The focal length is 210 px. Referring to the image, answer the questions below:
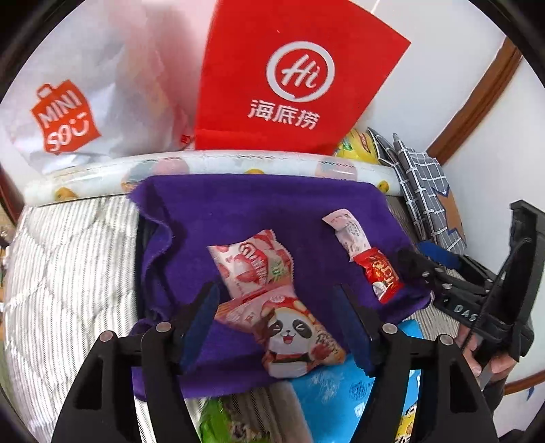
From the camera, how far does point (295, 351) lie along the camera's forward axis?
0.123 metres

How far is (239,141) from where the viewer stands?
26.6 cm

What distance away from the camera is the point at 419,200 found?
1.058 feet

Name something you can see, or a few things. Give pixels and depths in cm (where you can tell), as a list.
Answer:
- purple cloth [258, 204]: 24.9 cm
- white Miniso bag [75, 112]
- white pack [347, 232]: 25.9 cm
- red paper bag [290, 78]: 19.9 cm
- red pack [381, 272]: 23.1 cm
- panda snack pack [292, 337]: 12.5 cm

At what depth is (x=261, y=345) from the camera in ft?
0.544

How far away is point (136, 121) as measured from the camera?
16.9 cm

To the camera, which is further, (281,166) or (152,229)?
(281,166)

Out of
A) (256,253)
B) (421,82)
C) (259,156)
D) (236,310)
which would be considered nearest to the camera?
(236,310)

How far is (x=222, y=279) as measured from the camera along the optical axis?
0.625 feet

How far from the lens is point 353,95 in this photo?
0.227 metres

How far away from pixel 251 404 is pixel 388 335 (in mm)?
147

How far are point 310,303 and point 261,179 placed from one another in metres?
0.150

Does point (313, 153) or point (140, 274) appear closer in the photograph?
point (140, 274)

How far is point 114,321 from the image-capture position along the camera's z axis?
0.446 feet

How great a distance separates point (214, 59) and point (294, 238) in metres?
0.226

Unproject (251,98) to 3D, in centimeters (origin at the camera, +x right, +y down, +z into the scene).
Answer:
(-3.1, -16.2, 21.5)

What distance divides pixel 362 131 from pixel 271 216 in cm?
35.0

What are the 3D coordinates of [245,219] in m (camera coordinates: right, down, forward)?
(-0.035, -0.014, 0.235)
